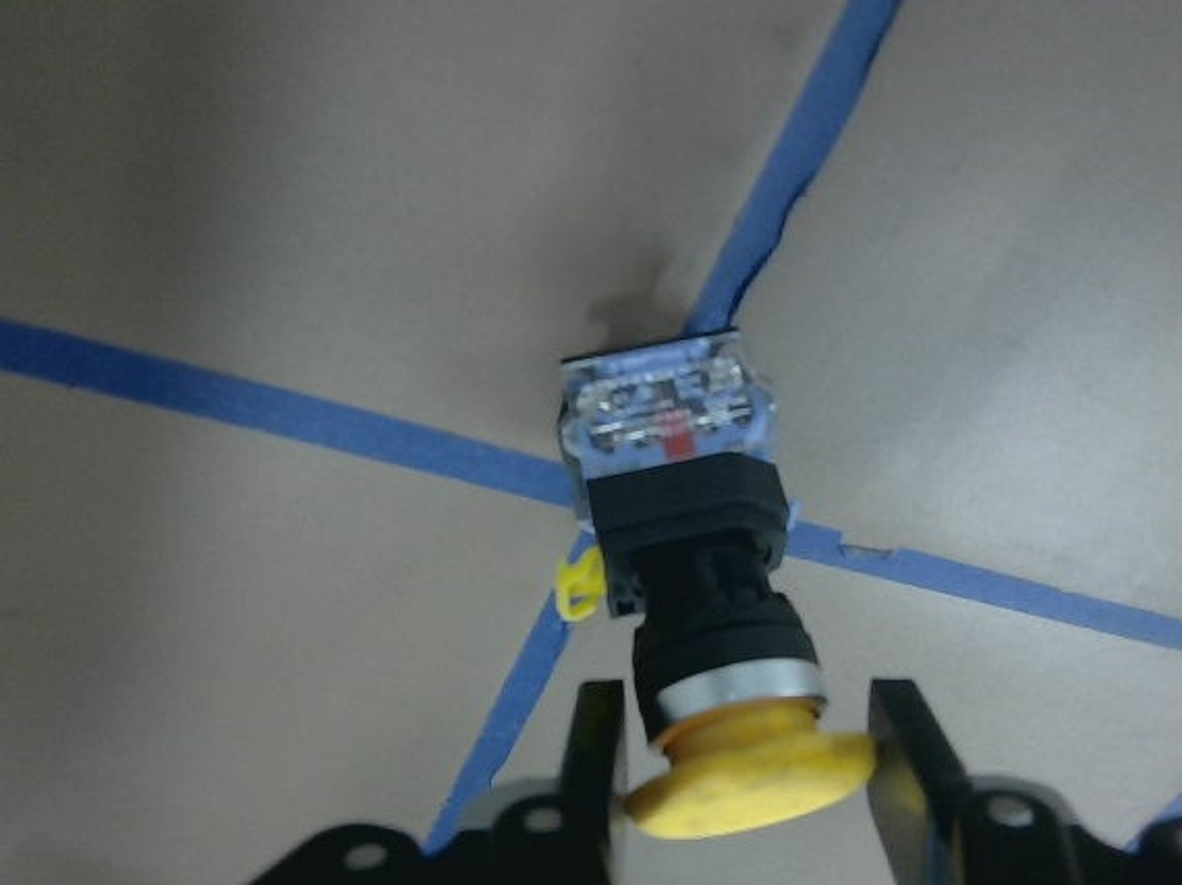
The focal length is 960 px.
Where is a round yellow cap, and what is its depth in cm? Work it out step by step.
Location: (753, 761)
Edge pixels: (637, 787), (871, 741)
Size in the image = sqrt((871 - 637)**2 + (787 - 741)**2) = 238 px
Physical size ~ 3.4 cm
Distance from the camera = focal length * physical size / size in the image = 960 * 3.4 / 238 = 13.7 cm
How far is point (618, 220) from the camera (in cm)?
16.2
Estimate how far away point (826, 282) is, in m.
0.175
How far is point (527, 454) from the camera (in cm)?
18.4
